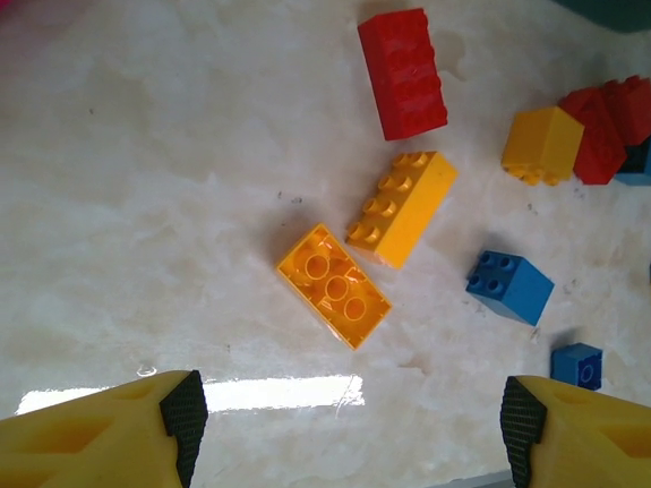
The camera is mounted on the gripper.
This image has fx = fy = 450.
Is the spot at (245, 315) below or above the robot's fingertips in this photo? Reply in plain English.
In the photo, the spot at (245, 315) is above the robot's fingertips.

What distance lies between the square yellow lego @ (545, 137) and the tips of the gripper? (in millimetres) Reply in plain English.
Around 236mm to the square yellow lego @ (545, 137).

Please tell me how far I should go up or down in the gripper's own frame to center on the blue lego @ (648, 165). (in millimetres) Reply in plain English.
The up/down move of the end effector in its own frame that lines it up with the blue lego @ (648, 165) is 28mm down.

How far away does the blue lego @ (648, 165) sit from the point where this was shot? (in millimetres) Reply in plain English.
Roughly 328mm.

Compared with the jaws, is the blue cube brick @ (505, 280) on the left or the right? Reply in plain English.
It's right for the blue cube brick @ (505, 280).

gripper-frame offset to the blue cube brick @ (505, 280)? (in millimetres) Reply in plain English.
Shift 93mm to the right, 74mm down and 164mm forward.

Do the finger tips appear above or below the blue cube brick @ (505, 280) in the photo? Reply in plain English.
In the photo, the finger tips are below the blue cube brick @ (505, 280).

